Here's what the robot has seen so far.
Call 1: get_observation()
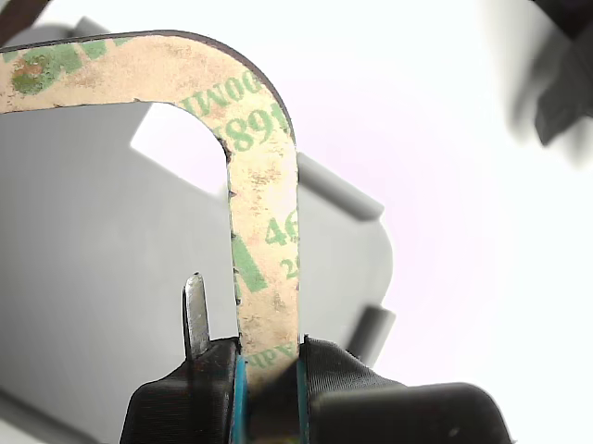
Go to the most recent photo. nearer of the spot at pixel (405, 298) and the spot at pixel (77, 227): The spot at pixel (77, 227)
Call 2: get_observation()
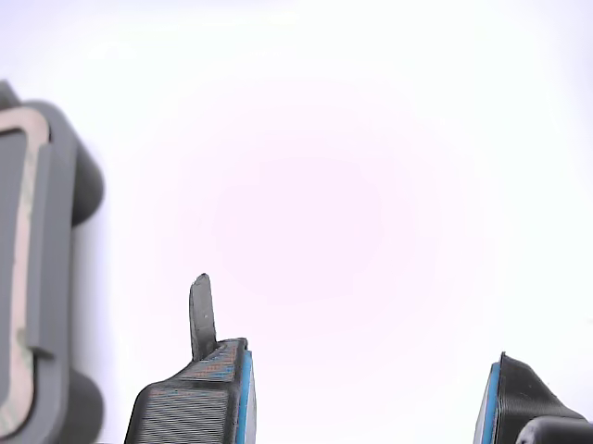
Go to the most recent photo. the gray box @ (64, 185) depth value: 260 mm
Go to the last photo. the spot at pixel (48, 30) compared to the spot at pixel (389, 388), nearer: The spot at pixel (389, 388)
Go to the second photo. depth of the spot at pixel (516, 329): 275 mm
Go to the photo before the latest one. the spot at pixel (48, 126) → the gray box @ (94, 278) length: 81 mm
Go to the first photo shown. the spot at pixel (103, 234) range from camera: 303 mm
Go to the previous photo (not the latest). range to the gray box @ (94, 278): 300 mm
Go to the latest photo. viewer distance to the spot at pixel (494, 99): 323 mm
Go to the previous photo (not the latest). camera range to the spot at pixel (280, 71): 378 mm
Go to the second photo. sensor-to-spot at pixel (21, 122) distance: 275 mm
